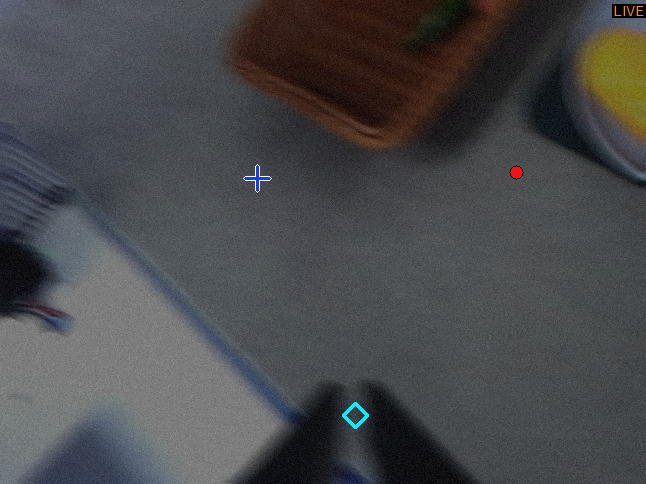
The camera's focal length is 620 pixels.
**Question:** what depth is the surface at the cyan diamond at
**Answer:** Approx. 0.424 metres

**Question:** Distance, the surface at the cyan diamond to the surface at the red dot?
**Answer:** Approx. 0.208 metres

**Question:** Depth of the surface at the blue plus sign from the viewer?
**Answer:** Approx. 0.536 metres

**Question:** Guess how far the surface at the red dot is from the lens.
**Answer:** Approx. 0.444 metres

